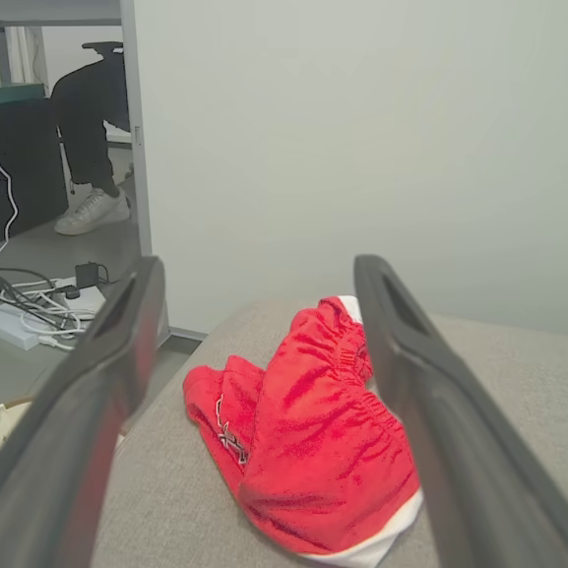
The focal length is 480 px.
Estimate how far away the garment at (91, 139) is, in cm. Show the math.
True size ≈ 46.1 cm
Opposite edges: (85, 65), (95, 185)
Size in pixels = √((95 − 85)² + (185 − 65)²) = 120 px
Depth = focal length × true size ÷ size in pixels = 480 × 46.1 ÷ 120 = 184.4 cm
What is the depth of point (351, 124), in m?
0.766
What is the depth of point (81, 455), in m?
0.064
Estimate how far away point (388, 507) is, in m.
0.284
